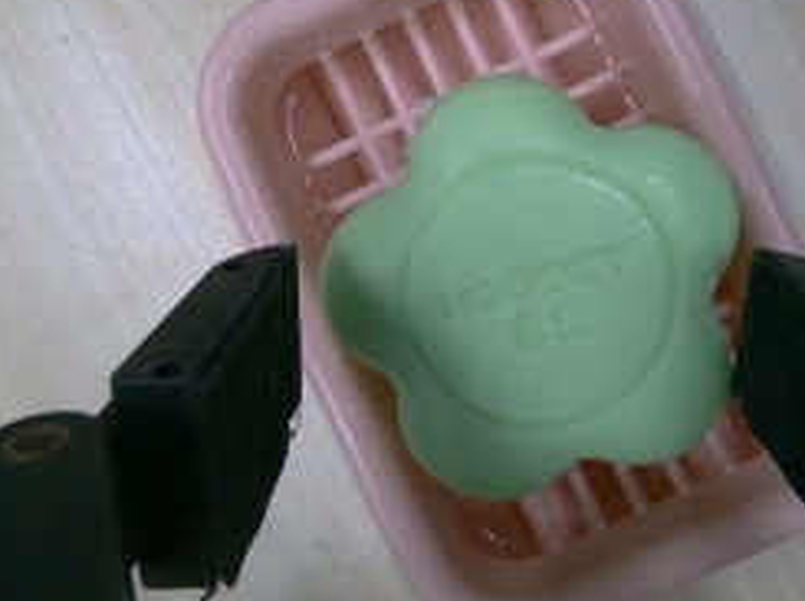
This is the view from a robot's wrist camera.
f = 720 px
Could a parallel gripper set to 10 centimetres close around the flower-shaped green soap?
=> Yes
